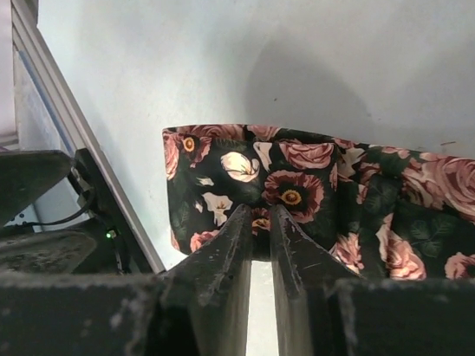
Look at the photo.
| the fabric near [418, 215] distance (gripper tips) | 5.9 cm. |
